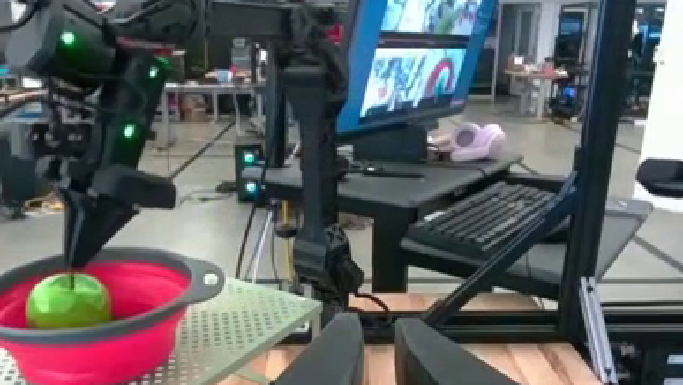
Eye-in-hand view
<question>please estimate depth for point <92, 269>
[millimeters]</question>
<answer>I'd estimate 501 mm.</answer>
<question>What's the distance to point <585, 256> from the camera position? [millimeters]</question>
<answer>Maybe 684 mm.</answer>
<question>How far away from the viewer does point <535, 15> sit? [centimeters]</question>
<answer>I'd say 387.7 cm.</answer>
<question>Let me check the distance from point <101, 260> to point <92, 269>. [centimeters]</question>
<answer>1.1 cm or so.</answer>
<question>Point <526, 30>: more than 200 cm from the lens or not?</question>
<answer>Yes.</answer>
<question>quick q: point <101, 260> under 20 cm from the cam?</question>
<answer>No.</answer>
